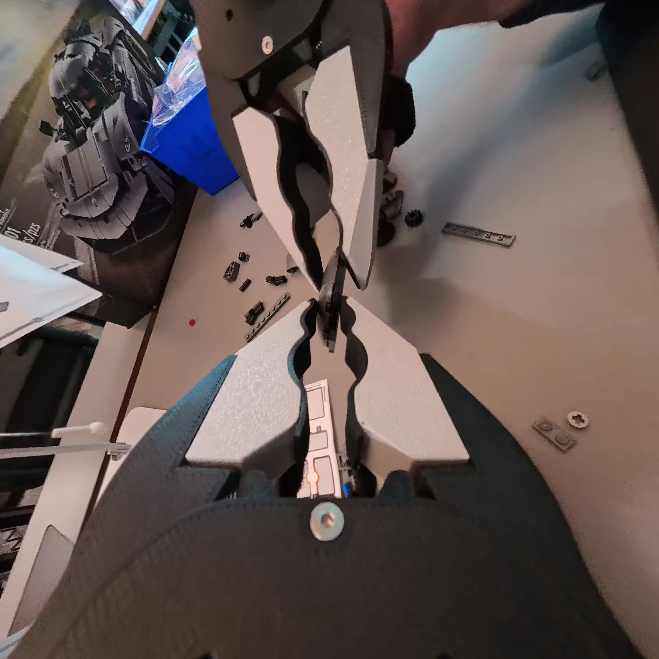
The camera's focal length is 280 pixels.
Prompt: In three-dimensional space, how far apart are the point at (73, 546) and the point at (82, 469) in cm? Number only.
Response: 8.8

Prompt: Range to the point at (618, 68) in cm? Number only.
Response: 17.4

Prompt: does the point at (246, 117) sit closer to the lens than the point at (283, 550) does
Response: No

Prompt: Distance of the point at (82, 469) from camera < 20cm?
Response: No

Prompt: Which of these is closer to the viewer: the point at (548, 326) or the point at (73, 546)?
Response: point at (548, 326)

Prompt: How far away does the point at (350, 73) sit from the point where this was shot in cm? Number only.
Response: 11.2

